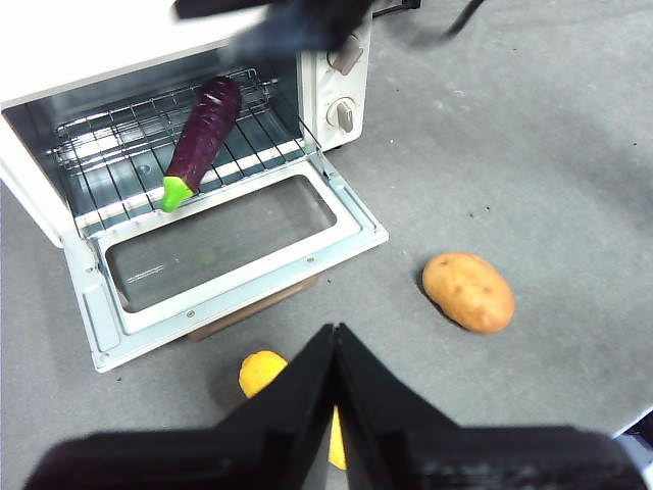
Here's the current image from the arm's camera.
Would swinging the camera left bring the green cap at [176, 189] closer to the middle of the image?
Yes.
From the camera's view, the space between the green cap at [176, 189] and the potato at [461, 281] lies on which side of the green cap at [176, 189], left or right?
Right.
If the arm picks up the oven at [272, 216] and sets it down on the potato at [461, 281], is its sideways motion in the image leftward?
No.
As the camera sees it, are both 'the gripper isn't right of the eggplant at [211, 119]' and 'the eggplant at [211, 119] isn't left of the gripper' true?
No.
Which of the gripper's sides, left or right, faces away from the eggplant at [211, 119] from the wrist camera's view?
Right.
